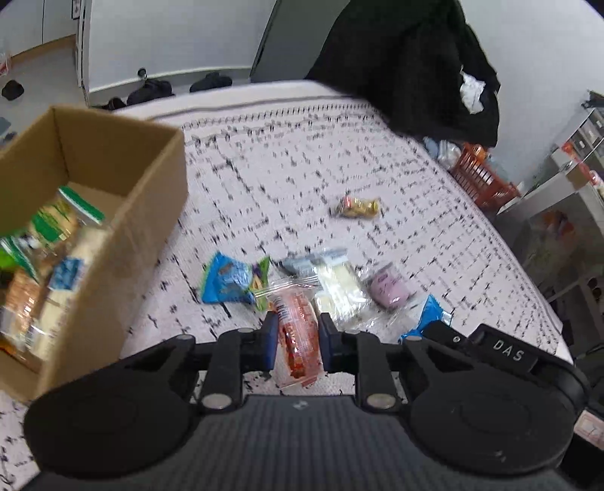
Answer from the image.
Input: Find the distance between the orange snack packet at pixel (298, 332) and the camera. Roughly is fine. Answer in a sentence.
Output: The camera is separated from the orange snack packet at pixel (298, 332) by 5 inches.
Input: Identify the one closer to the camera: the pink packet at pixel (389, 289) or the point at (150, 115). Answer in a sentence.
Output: Of the pink packet at pixel (389, 289) and the point at (150, 115), the shallower in depth is the pink packet at pixel (389, 289).
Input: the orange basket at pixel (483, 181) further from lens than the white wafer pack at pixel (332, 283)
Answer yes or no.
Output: Yes.
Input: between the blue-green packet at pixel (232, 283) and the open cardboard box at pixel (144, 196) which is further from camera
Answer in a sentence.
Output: Comparing the open cardboard box at pixel (144, 196) and the blue-green packet at pixel (232, 283), the more distant object is the blue-green packet.
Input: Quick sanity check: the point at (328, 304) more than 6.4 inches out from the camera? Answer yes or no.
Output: Yes.
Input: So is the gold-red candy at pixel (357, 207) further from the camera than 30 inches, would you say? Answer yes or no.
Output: No.
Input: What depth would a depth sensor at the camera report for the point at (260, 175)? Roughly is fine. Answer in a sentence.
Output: The depth of the point at (260, 175) is 12 inches.
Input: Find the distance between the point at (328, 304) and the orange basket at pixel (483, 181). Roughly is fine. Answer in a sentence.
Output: The 3D distance between the point at (328, 304) and the orange basket at pixel (483, 181) comes to 17 inches.
